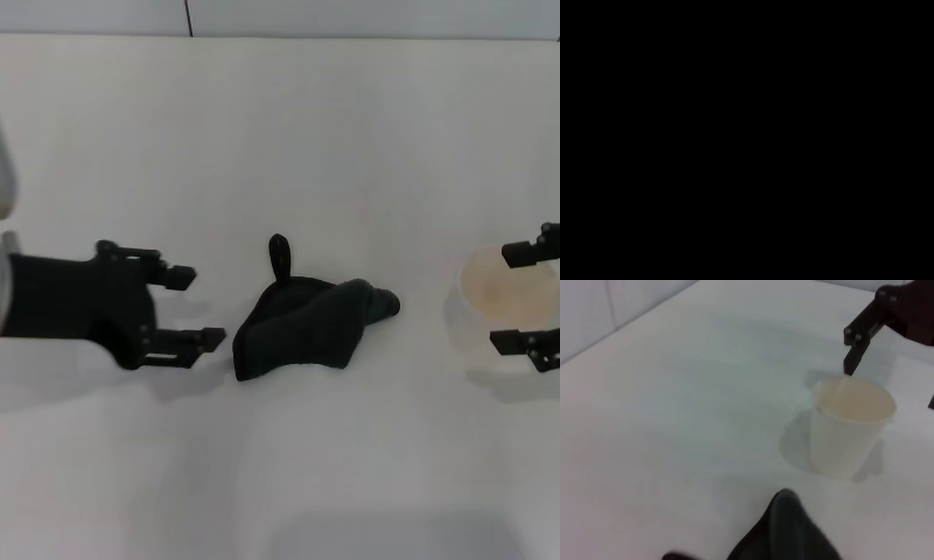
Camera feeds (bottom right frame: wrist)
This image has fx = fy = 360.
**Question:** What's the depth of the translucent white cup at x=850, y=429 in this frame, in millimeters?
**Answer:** 300 millimeters

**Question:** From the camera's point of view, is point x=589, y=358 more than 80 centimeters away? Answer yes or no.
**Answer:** no

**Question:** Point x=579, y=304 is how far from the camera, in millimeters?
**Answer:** 468 millimeters

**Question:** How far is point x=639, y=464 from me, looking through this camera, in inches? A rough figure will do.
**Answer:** 14 inches

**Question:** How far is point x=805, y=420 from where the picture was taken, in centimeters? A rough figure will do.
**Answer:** 41 centimeters

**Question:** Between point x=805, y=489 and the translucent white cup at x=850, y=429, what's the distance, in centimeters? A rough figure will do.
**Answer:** 8 centimeters

